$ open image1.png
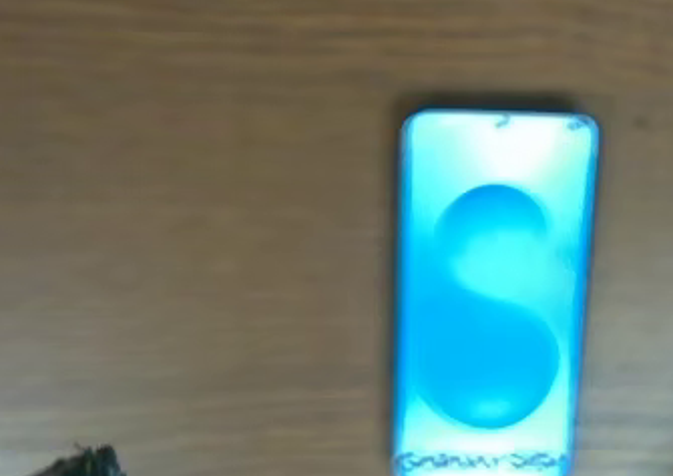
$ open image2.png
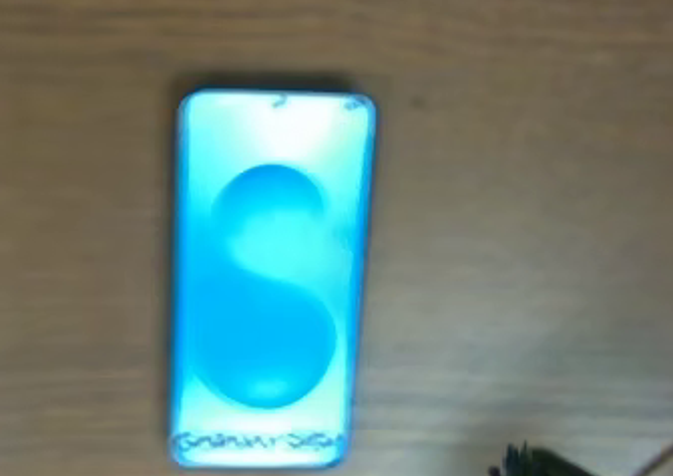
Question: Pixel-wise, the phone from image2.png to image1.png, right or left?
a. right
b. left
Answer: a.

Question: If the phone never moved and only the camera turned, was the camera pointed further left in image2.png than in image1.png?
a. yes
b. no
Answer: b.

